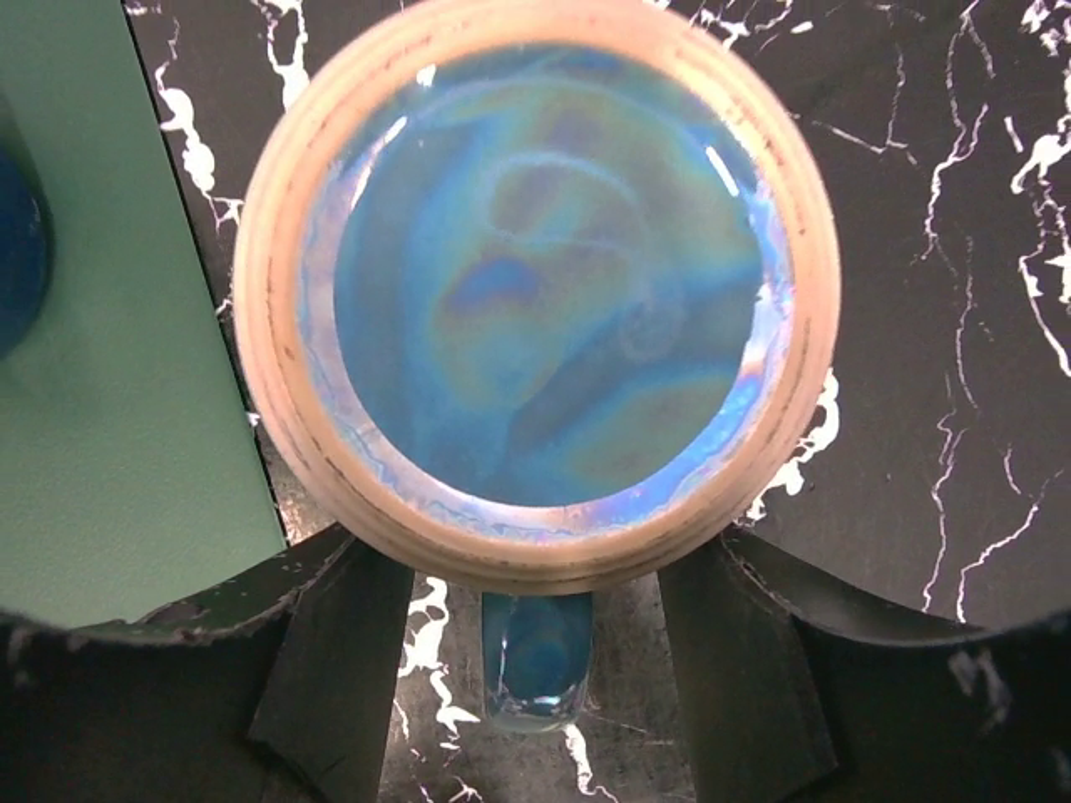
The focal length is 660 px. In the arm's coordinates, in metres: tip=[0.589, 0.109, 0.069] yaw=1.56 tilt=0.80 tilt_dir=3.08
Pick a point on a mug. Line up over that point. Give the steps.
Mug: at (538, 268)
Spot straight below the gripper: (534, 494)
Gap right in the picture ≈ -0.001 m
Gap up in the picture ≈ 0.042 m
Picture right, in the arm's axes = (cos(yaw), sin(yaw)) = (cos(1.56), sin(1.56)) = (0.011, 1.000)
Picture up, in the arm's axes = (-sin(yaw), cos(yaw)) = (-1.000, 0.011)
Move = gap right × picture right + gap up × picture up = -0.001 × (0.011, 1.000) + 0.042 × (-1.000, 0.011) = (-0.042, -0.001) m
Goal = tip + move = (0.589, 0.109) + (-0.042, -0.001) = (0.547, 0.108) m
Length of the move = √((-0.042)² + (-0.001)²) = 0.042 m
Already lined up (within 0.02 m)? 0.042 ≥ 0.02, so no
